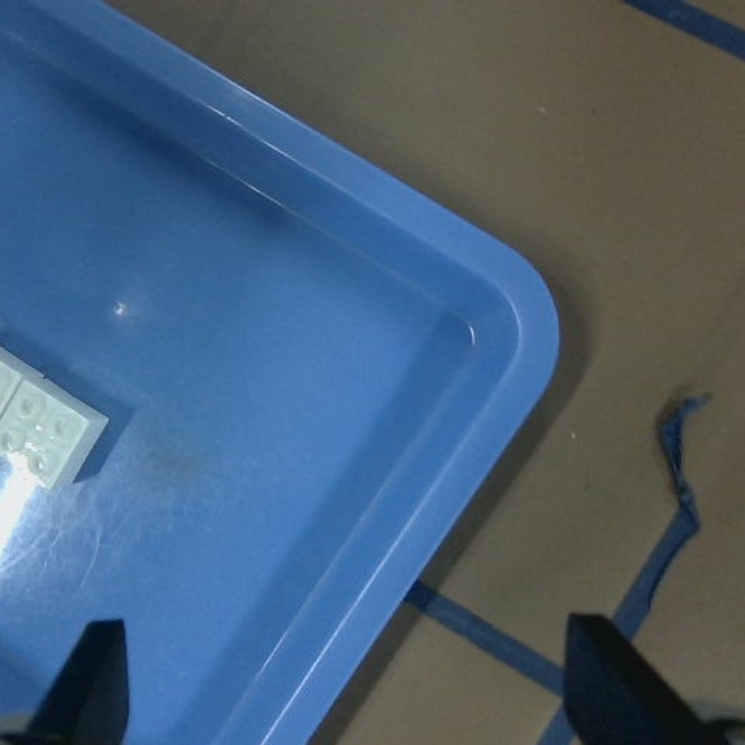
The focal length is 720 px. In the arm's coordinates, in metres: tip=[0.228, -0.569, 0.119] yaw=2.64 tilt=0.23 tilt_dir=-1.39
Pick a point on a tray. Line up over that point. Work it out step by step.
Tray: pixel (311, 356)
Where the gripper would land: (364, 561)
Offset right in the image ≈ -0.021 m
Offset up in the image ≈ 0.075 m
Image right, in the arm's axes = (cos(yaw), sin(yaw)) = (cos(2.64), sin(2.64)) = (-0.877, 0.481)
Image up, in the arm's axes = (-sin(yaw), cos(yaw)) = (-0.481, -0.877)
Move = offset right × image right + offset up × image up = -0.021 × (-0.877, 0.481) + 0.075 × (-0.481, -0.877) = (-0.018, -0.076) m
Target = tip + move = (0.228, -0.569) + (-0.018, -0.076) = (0.210, -0.645) m
Length of the move = √((-0.018)² + (-0.076)²) = 0.078 m
Already lined up (within 0.02 m)? 0.078 ≥ 0.02, so no
